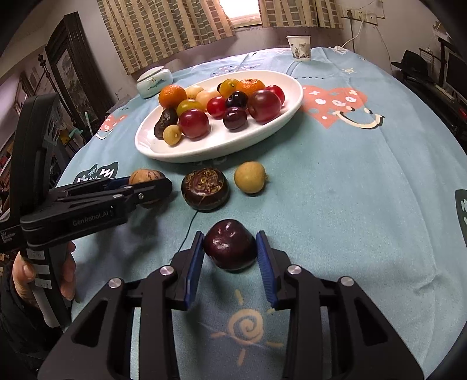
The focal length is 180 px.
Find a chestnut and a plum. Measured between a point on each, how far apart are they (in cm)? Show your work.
Chestnut: at (204, 187), depth ~ 14.8 cm
Plum: at (229, 248), depth ~ 10.7 cm
Offset across the image ~ 4.3 cm
Depth offset = 14.8 - 10.7 = 4.1 cm
Distance = sqrt(offset across the image**2 + depth offset**2) = sqrt(4.3**2 + 4.1**2) = 5.9 cm
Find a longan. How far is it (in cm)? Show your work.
Location: (249, 176)
Opposite edges: (234, 182), (266, 173)
Size in the image = sqrt((266 - 234)**2 + (182 - 173)**2) = 33 px
True size ~ 2.7 cm
Depth = focal length * true size / size in the image = 180 * 2.7 / 33 = 14.7 cm
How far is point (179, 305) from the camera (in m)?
0.061
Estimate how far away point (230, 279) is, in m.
0.113
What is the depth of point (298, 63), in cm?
37.4
